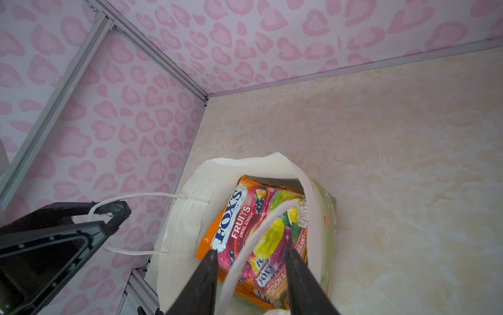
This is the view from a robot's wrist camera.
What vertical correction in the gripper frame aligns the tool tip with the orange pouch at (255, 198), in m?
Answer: down: 0.077 m
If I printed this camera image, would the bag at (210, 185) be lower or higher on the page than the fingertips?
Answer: higher
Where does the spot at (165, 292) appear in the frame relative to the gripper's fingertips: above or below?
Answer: below
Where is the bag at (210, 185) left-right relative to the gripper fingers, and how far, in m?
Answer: left: 0.060 m
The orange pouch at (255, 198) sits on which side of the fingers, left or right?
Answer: right
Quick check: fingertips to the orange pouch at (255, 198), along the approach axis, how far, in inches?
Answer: 5.6 in
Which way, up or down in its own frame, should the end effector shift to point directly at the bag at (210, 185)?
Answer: down
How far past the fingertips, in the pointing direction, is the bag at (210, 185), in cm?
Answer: 17.4 cm
